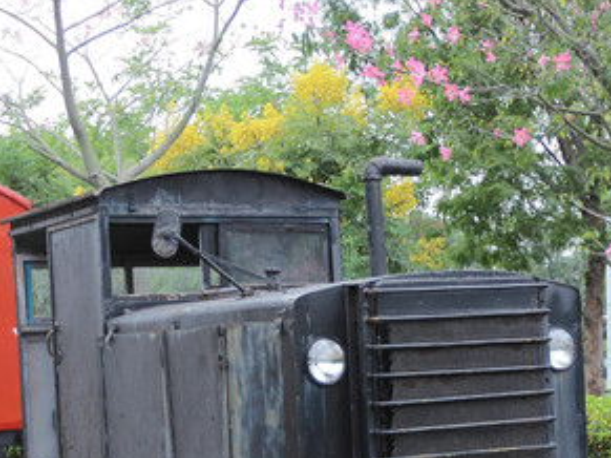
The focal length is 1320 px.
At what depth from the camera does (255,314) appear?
6.07 m

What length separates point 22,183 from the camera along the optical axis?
19266 mm

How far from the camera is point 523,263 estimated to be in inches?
584

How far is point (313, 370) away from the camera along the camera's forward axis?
571 centimetres

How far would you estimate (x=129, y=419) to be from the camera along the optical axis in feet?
23.9

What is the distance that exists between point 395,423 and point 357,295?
0.59 m

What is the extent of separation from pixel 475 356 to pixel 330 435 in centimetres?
75

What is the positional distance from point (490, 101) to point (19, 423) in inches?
209

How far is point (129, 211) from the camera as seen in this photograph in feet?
24.0

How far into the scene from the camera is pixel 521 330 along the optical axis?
6045 millimetres

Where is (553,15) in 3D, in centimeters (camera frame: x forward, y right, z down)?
(927, 173, -148)

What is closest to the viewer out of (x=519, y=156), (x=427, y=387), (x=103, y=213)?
(x=427, y=387)

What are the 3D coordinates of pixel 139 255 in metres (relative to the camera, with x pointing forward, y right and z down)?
(7.67, -0.96, 0.15)

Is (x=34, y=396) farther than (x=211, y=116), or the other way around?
(x=211, y=116)

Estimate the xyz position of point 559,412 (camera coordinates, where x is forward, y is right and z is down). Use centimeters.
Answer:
(652, 127, 92)

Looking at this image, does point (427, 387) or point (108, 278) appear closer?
point (427, 387)

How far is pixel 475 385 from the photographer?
232 inches

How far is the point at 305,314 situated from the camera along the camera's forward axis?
5742 millimetres

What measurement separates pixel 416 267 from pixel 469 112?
5383 millimetres

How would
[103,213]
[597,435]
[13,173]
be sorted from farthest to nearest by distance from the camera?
[13,173]
[597,435]
[103,213]

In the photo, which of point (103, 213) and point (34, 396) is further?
point (34, 396)

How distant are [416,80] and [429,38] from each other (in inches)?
56.4

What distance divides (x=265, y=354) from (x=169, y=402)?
1.10 m
